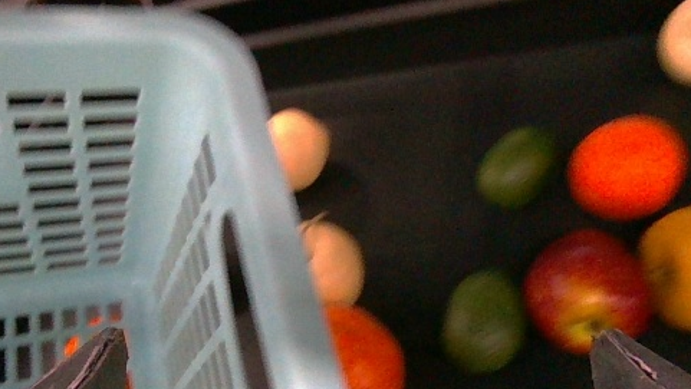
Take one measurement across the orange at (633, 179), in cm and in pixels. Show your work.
Real size ~ 8.2 cm
Edges: (606, 124), (651, 214)
Size in the image = sqrt((651 - 606)**2 + (214 - 124)**2) = 101 px
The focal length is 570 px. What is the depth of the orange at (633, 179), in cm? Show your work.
Depth = focal length * real size / size in the image = 570 * 8.2 / 101 = 46.3 cm
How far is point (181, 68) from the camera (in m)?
0.23
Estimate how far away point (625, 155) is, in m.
0.44
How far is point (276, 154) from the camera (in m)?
0.21
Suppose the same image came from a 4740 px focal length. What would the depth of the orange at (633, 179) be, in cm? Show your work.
Depth = focal length * real size / size in the image = 4740 * 8.2 / 101 = 384.8 cm
